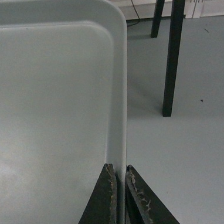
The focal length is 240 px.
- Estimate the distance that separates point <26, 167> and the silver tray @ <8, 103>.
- 40 mm.
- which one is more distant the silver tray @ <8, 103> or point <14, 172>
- The silver tray @ <8, 103>.
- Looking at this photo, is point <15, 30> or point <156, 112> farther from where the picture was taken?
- Point <156, 112>.
